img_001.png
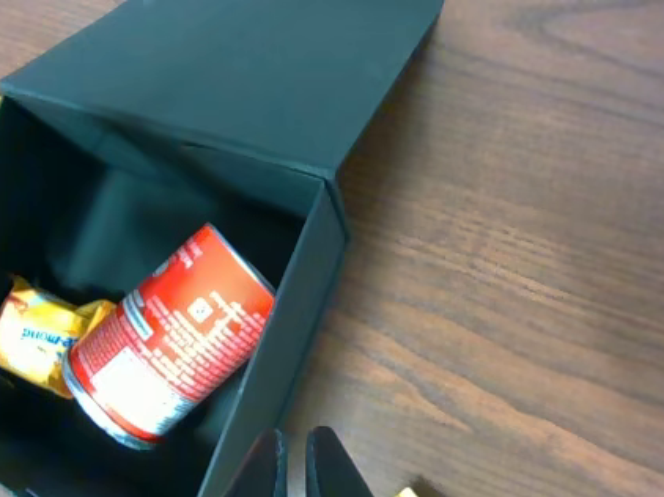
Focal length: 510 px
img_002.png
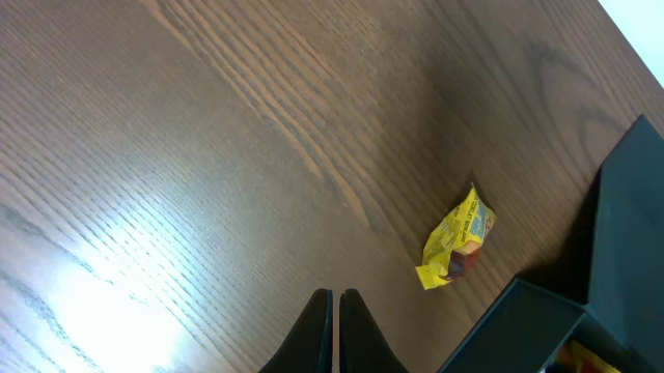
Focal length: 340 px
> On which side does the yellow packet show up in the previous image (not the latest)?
left
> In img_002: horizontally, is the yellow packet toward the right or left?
right
